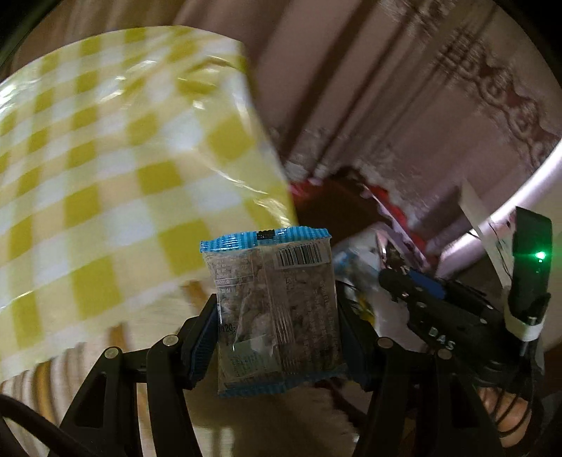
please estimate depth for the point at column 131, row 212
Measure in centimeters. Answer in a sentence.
Seen from the camera, the point at column 131, row 212 lies at a depth of 20.5 cm.
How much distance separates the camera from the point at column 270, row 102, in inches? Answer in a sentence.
The point at column 270, row 102 appears at a camera distance of 24.9 in.
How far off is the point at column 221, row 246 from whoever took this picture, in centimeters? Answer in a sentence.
The distance between the lens and the point at column 221, row 246 is 11.3 cm.
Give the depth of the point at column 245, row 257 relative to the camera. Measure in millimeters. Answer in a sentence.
In this image, the depth of the point at column 245, row 257 is roughly 108 mm.
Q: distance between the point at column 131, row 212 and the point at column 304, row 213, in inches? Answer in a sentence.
The straight-line distance between the point at column 131, row 212 and the point at column 304, row 213 is 45.6 in.
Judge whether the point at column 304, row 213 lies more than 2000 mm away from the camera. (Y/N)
N.
